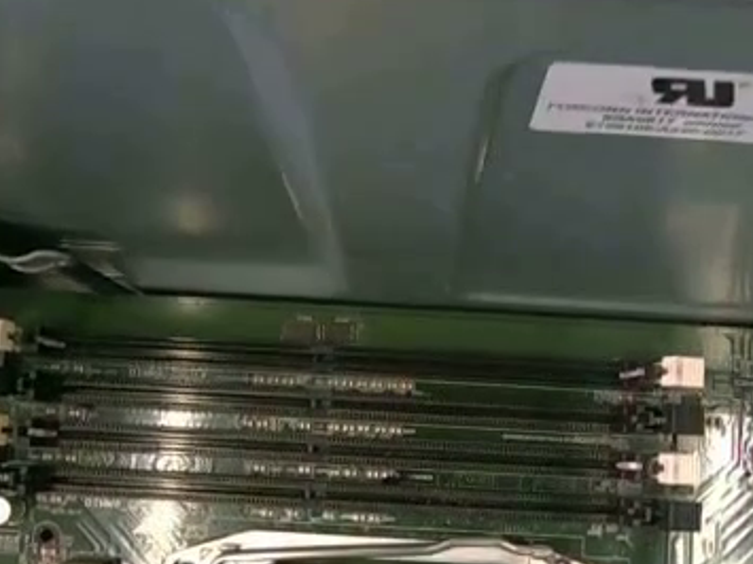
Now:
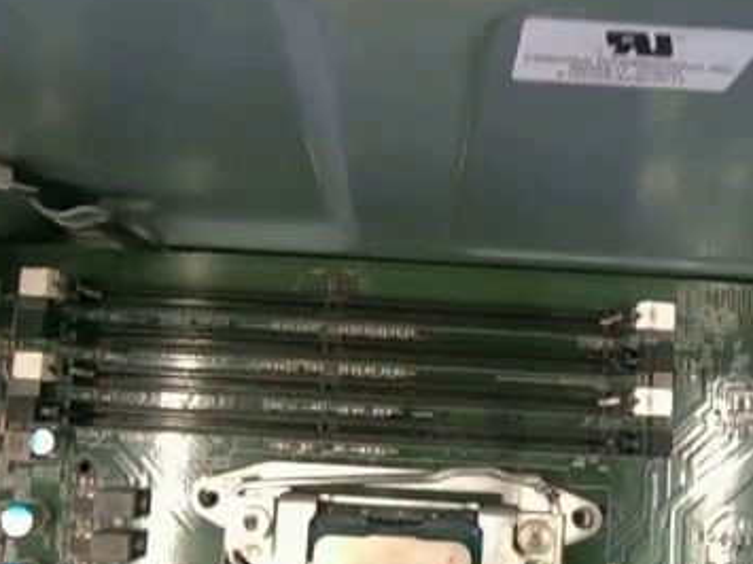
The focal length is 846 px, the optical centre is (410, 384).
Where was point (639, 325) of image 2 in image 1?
[664, 382]
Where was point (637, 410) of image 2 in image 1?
[661, 477]
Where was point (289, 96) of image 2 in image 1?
[260, 144]
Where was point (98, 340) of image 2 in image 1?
[61, 396]
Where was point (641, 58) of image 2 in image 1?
[693, 107]
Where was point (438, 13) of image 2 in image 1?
[439, 56]
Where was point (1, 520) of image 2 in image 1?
out of view
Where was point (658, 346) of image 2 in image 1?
[684, 405]
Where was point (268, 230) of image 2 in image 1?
[249, 273]
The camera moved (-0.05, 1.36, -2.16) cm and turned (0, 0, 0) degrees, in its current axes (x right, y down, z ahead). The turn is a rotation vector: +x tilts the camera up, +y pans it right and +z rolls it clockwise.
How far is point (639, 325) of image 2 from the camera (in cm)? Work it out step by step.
In image 1: (664, 382)
Lens distortion: small
Without the rotation = (664, 382) rotated by (0, 0, 0) degrees = (664, 382)
Disparity in y = 382 − 325 = 57 px
Pixels from centre = 382 − 384 = -2 px
Depth = (focal length × move down − pixels from centre × move ahead) ÷ disparity = (846 × 1.36 − (-2) × (-2.16)) ÷ 57 = (1150.56 − 4.32) ÷ 57 = 1146.24 ÷ 57 = 20.1 cm
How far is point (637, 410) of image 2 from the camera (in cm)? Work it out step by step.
In image 1: (661, 477)
Lens distortion: small
Without the rotation = (661, 477) rotated by (0, 0, 0) degrees = (661, 477)
Disparity in y = 477 − 410 = 67 px
Pixels from centre = 477 − 384 = 93 px
Depth = (focal length × move down − pixels from centre × move ahead) ÷ disparity = (846 × 1.36 − 93 × (-2.16)) ÷ 67 = (1150.56 − (-200.88)) ÷ 67 = 1351.44 ÷ 67 = 20.2 cm
